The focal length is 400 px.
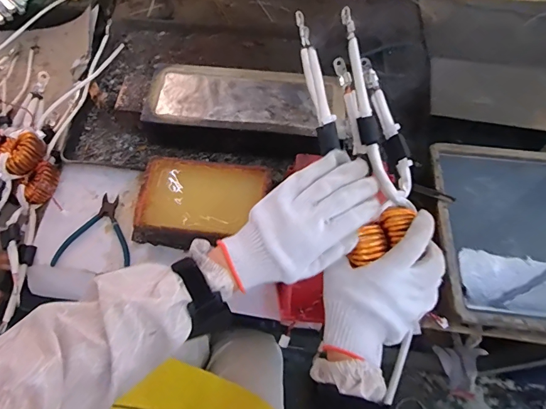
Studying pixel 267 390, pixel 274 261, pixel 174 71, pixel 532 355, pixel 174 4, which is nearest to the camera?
pixel 274 261

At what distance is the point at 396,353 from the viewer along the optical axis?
1.568 feet

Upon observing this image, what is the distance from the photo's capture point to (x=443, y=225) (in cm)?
63.3

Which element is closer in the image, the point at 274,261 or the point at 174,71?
the point at 274,261

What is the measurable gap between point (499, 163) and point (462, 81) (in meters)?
0.169

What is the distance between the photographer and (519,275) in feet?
1.978

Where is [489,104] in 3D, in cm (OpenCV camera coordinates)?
(37.3, -17.7, 74.2)

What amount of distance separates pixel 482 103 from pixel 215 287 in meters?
0.613

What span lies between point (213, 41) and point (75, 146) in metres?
0.388

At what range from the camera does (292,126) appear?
0.652 meters

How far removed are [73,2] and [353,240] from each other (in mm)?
842

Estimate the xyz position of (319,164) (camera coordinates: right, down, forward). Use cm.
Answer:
(4.5, -4.2, 41.6)

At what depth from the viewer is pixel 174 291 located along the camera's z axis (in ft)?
1.160

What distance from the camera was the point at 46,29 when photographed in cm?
86.4

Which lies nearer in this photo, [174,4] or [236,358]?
[236,358]

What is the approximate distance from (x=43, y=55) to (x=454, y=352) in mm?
1381

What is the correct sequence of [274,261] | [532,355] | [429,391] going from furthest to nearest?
[429,391]
[532,355]
[274,261]

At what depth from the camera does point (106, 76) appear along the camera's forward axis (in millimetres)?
792

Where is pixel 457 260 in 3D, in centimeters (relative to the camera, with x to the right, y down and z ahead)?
(26.0, 7.9, 61.0)

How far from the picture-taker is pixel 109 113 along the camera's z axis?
0.756 m

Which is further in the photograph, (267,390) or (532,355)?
(532,355)

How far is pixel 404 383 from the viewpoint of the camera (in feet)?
4.609

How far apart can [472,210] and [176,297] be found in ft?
1.651
